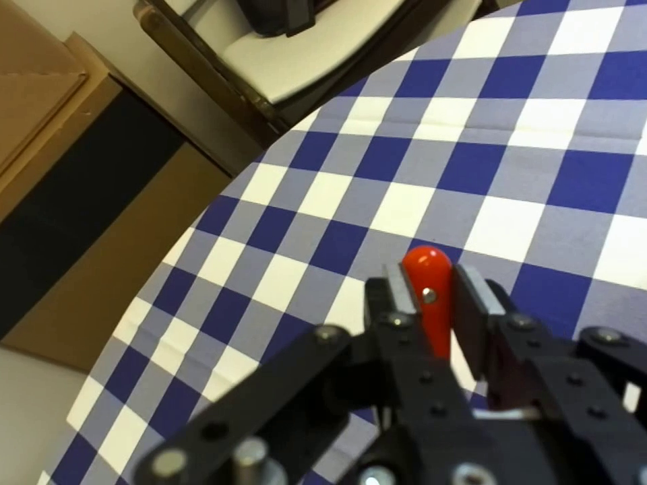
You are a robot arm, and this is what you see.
Judging by depth only, is the point at (91, 453) nearer to the viewer than the point at (377, 49)? (yes/no)
=> Yes
Check the photo: how much farther is the point at (34, 322) than the point at (254, 337)? (Unit: mm) No need to be exact.
=> 591
Distance from camera to the point at (325, 173): does it exceed 210 millimeters? (yes/no)
=> Yes
How far is the point at (631, 122) from me, looking through this camera? (Unit: mm) No need to be exact.
=> 321
Give me the depth of the point at (453, 275). (Unit: mm) No need to be exact.
=> 160
